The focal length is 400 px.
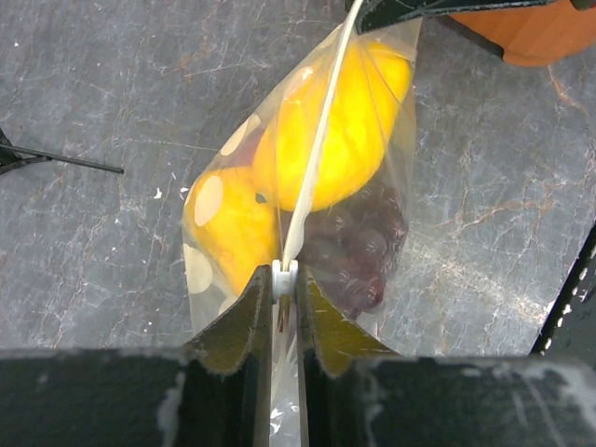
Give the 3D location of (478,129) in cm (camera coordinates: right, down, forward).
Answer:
(16.4, -8.5, 36.9)

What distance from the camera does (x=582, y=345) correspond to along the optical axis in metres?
0.331

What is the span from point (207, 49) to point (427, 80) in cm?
21.7

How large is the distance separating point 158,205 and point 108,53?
0.563 ft

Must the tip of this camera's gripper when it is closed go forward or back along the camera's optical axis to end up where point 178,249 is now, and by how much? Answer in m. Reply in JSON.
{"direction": "forward", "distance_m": 0.216}

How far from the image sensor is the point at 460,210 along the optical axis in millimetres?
357

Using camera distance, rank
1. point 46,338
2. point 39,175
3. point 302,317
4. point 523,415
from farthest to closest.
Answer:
point 39,175
point 46,338
point 302,317
point 523,415

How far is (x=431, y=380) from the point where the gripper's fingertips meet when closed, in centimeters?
11.8

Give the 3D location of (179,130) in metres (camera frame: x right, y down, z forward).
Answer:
(-0.115, -0.089, 0.386)

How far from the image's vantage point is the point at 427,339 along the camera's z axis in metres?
0.340

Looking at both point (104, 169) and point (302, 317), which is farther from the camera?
point (104, 169)

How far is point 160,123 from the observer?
1.273ft

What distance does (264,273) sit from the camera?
13.3cm

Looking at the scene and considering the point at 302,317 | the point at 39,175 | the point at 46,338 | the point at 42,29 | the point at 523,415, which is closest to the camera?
the point at 523,415

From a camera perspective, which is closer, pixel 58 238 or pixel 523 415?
pixel 523 415

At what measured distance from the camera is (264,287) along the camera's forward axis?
118 mm

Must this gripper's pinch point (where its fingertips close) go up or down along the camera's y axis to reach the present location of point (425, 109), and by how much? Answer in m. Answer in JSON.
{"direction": "up", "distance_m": 0.125}

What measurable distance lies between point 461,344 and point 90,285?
33.1 cm

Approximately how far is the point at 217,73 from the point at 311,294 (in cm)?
33.8

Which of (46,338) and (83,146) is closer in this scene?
(46,338)

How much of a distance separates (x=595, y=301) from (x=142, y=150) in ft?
1.386

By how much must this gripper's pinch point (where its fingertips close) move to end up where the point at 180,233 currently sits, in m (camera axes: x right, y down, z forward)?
(-0.104, -0.010, 0.218)

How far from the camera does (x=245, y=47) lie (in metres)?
0.397

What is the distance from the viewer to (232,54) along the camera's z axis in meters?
0.396

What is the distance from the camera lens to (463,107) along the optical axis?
37.3 centimetres

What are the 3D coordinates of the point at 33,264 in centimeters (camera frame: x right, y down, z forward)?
(-25.0, 3.9, 37.1)

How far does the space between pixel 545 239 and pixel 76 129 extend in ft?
1.467
